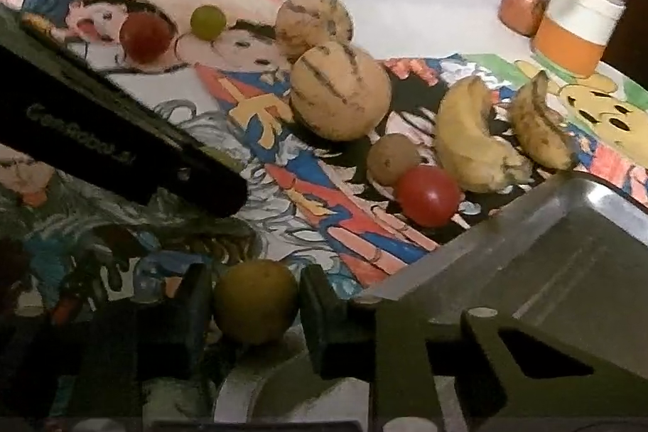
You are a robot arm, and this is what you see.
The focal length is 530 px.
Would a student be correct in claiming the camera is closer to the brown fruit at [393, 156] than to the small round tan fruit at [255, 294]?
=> No
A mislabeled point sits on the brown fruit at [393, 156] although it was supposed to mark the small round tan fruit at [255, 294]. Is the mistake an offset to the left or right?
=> Right
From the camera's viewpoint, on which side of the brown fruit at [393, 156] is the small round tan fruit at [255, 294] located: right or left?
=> Left
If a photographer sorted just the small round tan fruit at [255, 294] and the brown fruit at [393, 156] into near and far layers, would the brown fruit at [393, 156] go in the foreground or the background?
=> The background
